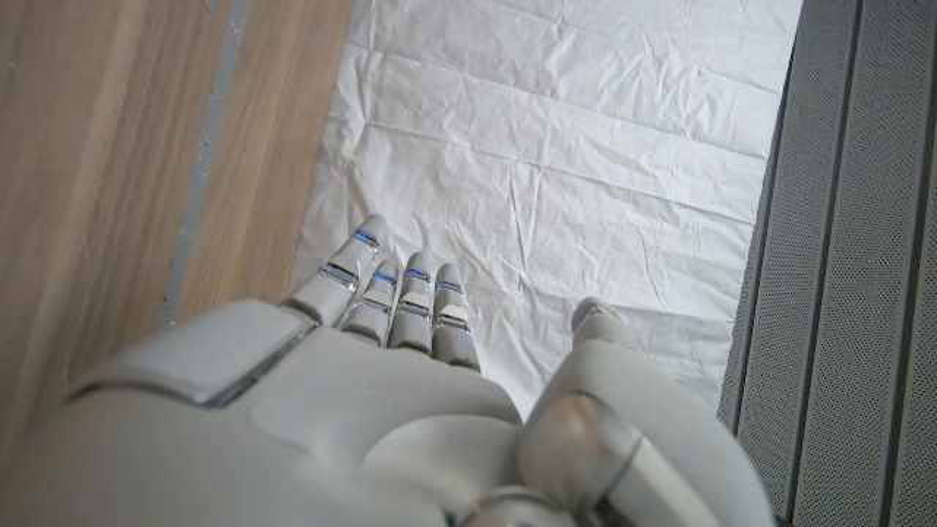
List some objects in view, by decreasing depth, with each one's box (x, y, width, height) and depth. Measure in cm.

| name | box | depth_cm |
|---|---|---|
| gray perforated metal panel | [738, 0, 120, 518] | 117.5 |
| white wrinkled cloth | [290, 0, 509, 414] | 56.1 |

